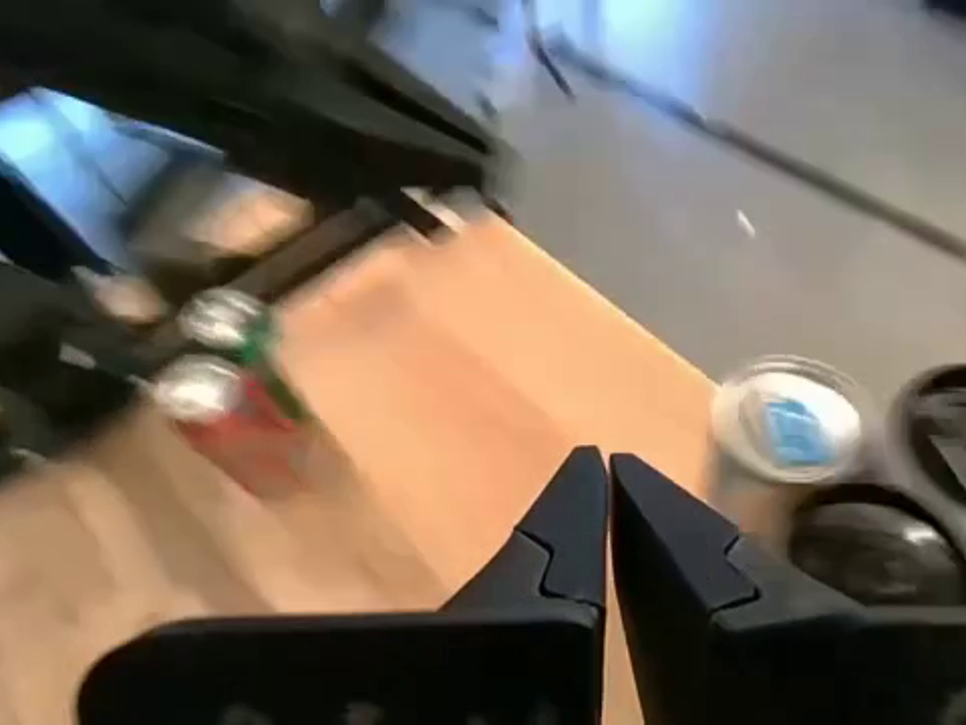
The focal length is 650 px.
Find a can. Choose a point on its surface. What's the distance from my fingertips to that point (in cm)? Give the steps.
Where the fingertips would meet: at (621, 472), depth ≈ 10.9 cm
Can: at (789, 421), depth ≈ 22.5 cm
Forward = object depth - fingertip depth = 22.5 - 10.9 = 11.6 cm
Right of the fingertips ≈ 6.9 cm
Down from the fingertips ≈ 0.2 cm
Straight-line distance = √(forward² + right² + down²) = √(11.6² + 6.9² + 0.2²) = 13.5 cm
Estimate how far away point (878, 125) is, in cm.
203.6
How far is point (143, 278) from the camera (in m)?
0.701
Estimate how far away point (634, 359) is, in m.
0.411
